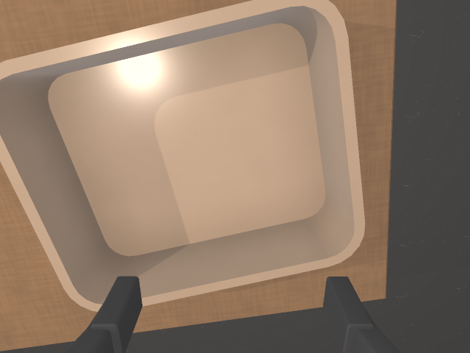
Which way, and how far, should the hand shift sideways to be centered on the bin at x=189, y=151? -> 35 mm left
What vertical offset, in the gripper frame, lies between the bin and the gripper's approach axis? -> 12 mm up
Wrist camera view: which way, up or down, to aim the gripper at the spot at x=309, y=108? -> up
Find the offset of the spot at x=181, y=52 from the fingertip point, expressed in the gripper frame. -> 37 mm left, then 84 mm up, then 146 mm forward
If the gripper were to line up with the spot at x=309, y=108, would it shift left or right? -> right
